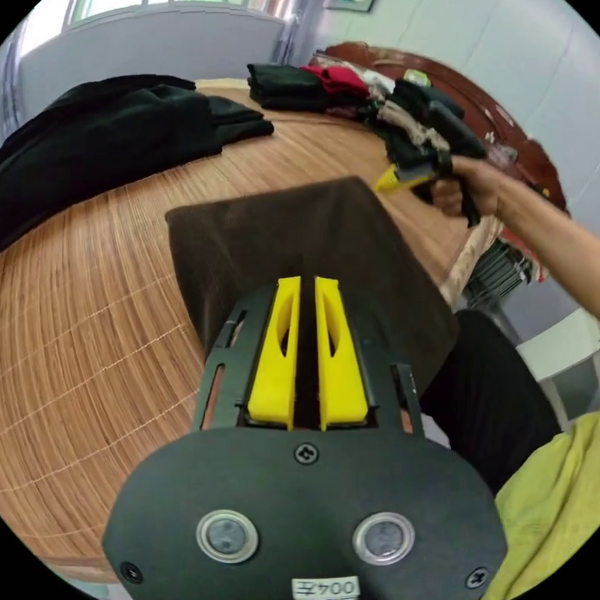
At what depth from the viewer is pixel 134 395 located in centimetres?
17.3

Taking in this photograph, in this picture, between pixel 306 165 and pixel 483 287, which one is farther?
pixel 483 287

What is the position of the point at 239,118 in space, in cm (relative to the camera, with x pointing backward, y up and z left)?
(-45.5, 49.4, 17.2)

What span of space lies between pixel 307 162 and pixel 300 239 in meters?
0.390

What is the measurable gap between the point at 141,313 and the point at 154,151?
33.6cm

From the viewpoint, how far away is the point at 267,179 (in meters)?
0.404

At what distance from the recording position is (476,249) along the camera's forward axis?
577mm

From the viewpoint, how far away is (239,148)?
44.5 cm

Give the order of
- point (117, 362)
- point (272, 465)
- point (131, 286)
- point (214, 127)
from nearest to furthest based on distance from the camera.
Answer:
point (272, 465) < point (117, 362) < point (131, 286) < point (214, 127)

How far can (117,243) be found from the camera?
0.245 meters

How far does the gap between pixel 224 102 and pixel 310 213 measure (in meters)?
0.580

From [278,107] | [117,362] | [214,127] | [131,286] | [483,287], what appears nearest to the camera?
[117,362]

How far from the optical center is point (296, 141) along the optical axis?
21.66 inches

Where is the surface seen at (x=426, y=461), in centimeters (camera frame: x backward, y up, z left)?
(-4.4, -4.5, -3.4)

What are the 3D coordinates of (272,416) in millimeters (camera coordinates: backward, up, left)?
(-64, -37, 9)

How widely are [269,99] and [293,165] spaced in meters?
0.533

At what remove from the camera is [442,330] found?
0.831ft

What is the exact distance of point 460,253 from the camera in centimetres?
49.1

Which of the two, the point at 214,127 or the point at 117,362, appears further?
the point at 214,127

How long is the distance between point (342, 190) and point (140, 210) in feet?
1.067

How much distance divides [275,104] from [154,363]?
38.93 inches

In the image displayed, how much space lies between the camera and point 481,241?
650 mm

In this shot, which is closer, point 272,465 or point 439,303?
point 272,465
